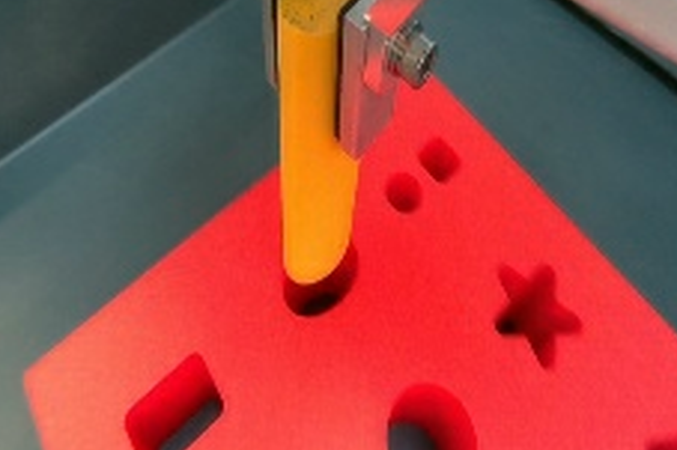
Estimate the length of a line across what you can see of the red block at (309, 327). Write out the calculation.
Physical span ≈ 25.4 cm
Edge pixels: (79, 327), (669, 327)
Apparent span = 669 - 79 = 590 px
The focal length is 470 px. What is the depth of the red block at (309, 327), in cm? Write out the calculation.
Distance = focal length × physical span / apparent span = 470 × 25.4 / 590 = 20.2 cm
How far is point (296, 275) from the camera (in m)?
0.20
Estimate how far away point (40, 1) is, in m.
0.28
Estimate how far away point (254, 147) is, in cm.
30.4
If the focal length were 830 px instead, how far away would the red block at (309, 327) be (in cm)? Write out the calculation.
Distance = focal length × physical span / apparent span = 830 × 25.4 / 590 = 35.7 cm
